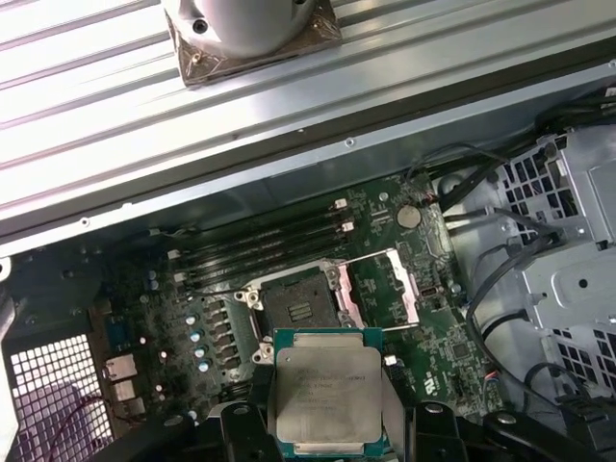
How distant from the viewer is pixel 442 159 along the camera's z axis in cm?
33.9

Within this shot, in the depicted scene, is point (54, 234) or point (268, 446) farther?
point (54, 234)

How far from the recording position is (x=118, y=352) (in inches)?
12.46

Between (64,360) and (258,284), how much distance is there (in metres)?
0.152

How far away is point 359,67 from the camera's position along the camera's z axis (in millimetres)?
369

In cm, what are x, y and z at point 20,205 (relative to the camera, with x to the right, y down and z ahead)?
(-27.5, -2.9, 36.4)

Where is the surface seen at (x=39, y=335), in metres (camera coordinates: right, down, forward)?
(-0.175, 0.066, 0.248)

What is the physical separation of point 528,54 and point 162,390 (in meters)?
0.451

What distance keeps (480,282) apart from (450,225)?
0.057m

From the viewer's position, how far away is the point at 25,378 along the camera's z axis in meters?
0.230

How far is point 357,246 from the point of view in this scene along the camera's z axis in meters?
0.334

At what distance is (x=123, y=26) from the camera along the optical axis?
0.381m

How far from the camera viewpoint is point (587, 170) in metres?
0.255

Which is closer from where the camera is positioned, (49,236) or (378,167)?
(49,236)

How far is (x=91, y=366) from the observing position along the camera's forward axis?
0.961 ft

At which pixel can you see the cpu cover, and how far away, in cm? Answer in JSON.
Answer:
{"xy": [384, 287], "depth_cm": 33.2}

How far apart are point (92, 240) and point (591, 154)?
34.3 centimetres

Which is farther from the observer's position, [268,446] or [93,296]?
[93,296]
